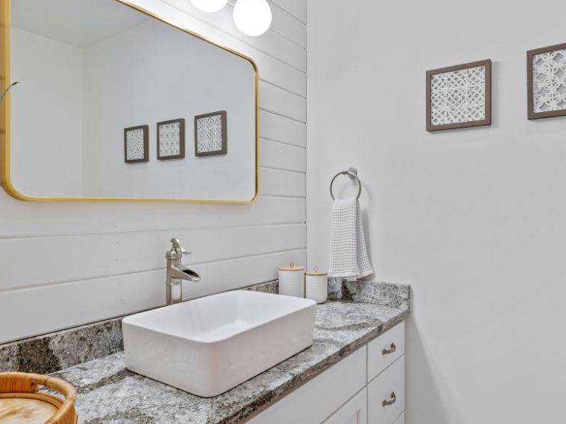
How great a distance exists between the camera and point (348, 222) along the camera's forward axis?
66.7 inches

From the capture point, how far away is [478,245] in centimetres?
149

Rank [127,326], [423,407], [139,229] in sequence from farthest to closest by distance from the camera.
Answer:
[423,407]
[139,229]
[127,326]

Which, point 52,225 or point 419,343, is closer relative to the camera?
point 52,225

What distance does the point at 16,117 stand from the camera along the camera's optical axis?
1.01 metres

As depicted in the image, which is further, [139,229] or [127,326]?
[139,229]

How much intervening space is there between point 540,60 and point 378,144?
63 centimetres

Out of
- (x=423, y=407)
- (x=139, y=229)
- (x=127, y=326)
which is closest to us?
(x=127, y=326)

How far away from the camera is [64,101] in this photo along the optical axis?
111 cm

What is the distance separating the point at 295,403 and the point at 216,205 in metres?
0.72

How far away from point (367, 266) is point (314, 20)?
1.11 metres

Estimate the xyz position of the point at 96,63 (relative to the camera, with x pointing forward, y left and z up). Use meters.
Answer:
(1.18, 0.49, 0.39)

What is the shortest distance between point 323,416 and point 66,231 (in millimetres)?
813

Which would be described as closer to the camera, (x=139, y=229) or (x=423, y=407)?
(x=139, y=229)

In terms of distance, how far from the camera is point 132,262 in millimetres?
1251

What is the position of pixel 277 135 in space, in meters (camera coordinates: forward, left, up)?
(1.77, 0.02, 0.31)

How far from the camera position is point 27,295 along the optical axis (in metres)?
1.03

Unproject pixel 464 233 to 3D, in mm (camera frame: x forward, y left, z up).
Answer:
(1521, -663, -79)

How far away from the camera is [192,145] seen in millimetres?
1418

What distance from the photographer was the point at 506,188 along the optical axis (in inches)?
56.6

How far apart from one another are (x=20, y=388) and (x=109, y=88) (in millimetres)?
755

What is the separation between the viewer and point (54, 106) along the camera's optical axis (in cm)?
109

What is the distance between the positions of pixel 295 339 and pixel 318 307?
53cm
